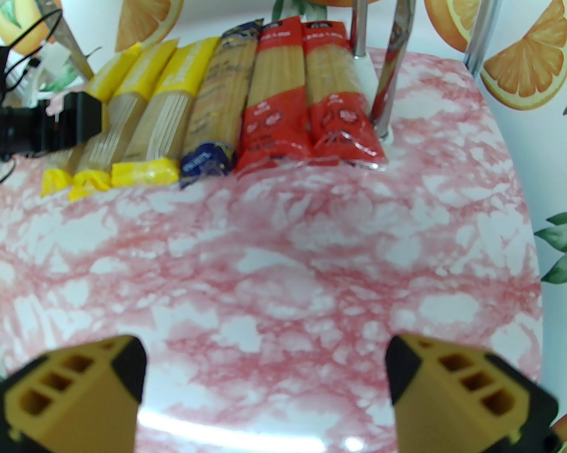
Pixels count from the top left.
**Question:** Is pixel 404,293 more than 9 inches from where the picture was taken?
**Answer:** yes

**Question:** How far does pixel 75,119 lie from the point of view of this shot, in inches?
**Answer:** 10.0 inches

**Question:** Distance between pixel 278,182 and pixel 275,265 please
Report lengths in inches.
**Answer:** 4.2 inches

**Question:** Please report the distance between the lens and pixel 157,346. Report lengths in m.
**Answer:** 0.303 metres

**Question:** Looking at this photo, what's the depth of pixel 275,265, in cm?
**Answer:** 32.8 centimetres

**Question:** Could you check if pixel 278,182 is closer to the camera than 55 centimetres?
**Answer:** yes

